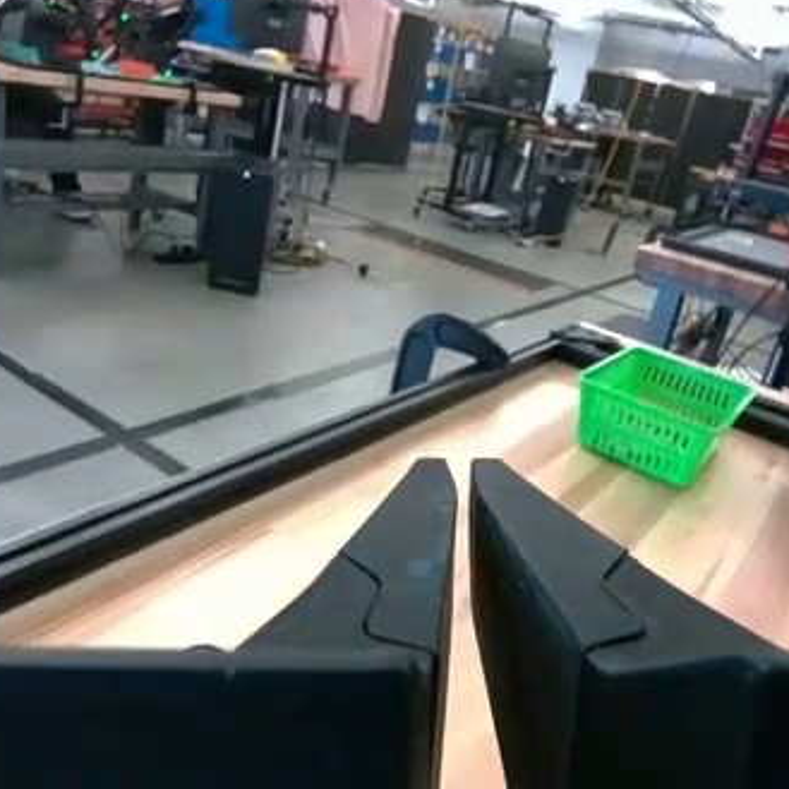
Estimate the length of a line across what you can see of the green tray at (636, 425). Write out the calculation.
Actual span ≈ 10.8 cm
Opposite edges: (581, 382), (719, 437)
Span in pixels = √((719 - 581)² + (437 - 382)²) = 149 px
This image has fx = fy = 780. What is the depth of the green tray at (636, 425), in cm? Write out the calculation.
Distance from the camera = focal length × actual span / span in pixels = 780 × 10.8 / 149 = 56.5 cm
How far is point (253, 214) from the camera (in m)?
3.613
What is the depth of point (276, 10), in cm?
401.8
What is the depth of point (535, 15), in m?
5.054
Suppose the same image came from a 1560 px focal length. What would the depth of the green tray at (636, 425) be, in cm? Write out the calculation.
Distance from the camera = focal length × actual span / span in pixels = 1560 × 10.8 / 149 = 113.1 cm
